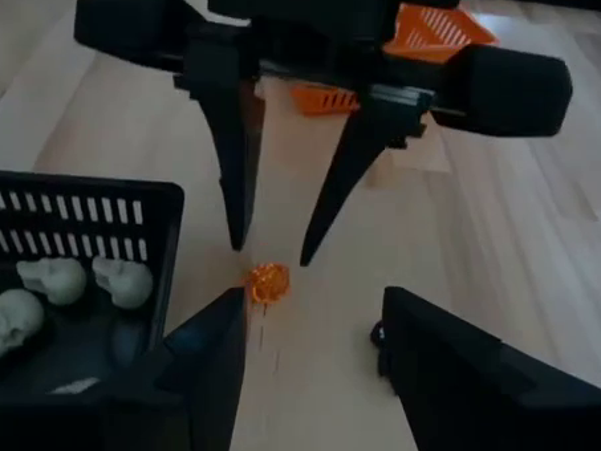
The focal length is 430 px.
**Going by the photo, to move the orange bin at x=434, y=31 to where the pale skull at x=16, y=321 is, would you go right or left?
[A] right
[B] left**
[B] left

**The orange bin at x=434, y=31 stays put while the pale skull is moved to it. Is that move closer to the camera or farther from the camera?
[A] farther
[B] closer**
[A] farther

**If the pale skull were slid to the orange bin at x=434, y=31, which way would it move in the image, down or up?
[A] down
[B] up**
[B] up

